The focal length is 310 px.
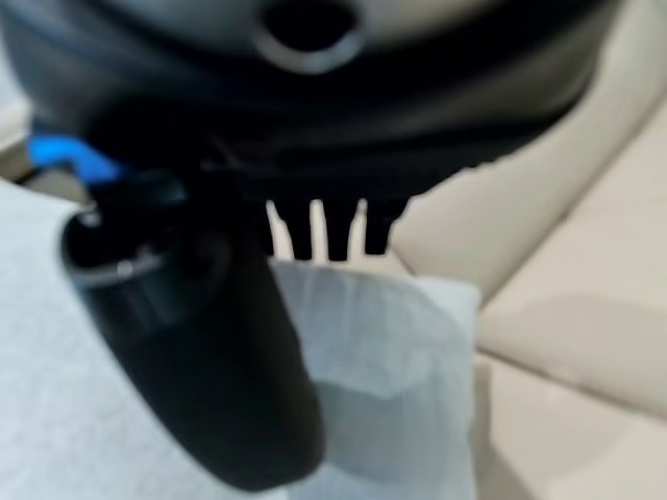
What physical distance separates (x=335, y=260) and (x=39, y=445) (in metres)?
0.133

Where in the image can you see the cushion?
(396, 354)

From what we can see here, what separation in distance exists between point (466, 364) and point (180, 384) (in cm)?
12.5

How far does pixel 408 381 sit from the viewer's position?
0.128 metres

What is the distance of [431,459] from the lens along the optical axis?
12.3 cm

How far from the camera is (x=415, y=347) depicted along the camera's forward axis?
137mm

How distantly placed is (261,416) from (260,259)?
0.036 metres

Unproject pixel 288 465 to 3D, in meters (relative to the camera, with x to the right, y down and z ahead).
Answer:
(-0.012, 0.054, 0.082)

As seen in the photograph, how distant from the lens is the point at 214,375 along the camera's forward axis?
0.065 m

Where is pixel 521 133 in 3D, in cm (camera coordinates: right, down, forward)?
(3.7, -2.5, 6.1)

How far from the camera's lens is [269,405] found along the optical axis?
7.3 cm

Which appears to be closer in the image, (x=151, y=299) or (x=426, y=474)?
(x=151, y=299)

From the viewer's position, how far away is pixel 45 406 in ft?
0.402

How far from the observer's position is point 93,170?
58mm

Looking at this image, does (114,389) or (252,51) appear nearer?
(252,51)

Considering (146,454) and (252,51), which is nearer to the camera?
(252,51)

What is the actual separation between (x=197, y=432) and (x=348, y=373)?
65 millimetres

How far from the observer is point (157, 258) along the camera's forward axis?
55mm
